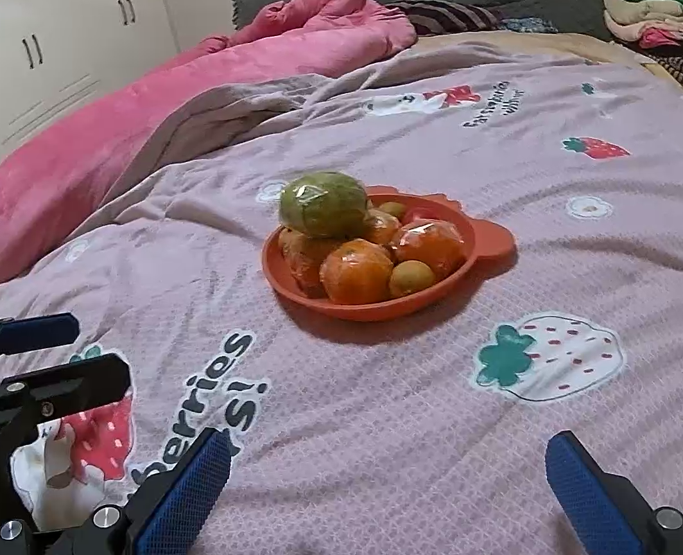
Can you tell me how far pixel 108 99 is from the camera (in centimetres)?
54.0

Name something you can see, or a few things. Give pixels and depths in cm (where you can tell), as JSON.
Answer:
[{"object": "wardrobe", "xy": [7, 30]}, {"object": "pink blanket", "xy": [147, 114], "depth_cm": 49.8}]

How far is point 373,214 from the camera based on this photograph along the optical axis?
0.849 feet

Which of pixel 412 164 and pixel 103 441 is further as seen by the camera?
pixel 412 164

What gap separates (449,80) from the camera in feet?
1.984

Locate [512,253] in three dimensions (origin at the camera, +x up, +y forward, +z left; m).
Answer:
(0.016, 0.223, -0.103)

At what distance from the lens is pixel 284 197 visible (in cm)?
24.3

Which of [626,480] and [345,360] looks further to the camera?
[345,360]

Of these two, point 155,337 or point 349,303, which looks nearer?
point 349,303

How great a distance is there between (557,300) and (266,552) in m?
0.191

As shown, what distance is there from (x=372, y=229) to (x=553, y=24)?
1912 millimetres

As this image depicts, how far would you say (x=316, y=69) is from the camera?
670 millimetres

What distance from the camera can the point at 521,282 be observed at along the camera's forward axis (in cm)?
20.5

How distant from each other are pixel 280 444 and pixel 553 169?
30.1 cm

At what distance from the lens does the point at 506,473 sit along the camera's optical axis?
132 mm

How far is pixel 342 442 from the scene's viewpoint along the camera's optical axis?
0.167 meters

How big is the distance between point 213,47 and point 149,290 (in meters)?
1.579

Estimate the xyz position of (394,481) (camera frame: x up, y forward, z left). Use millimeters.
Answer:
(-82, 144, -20)
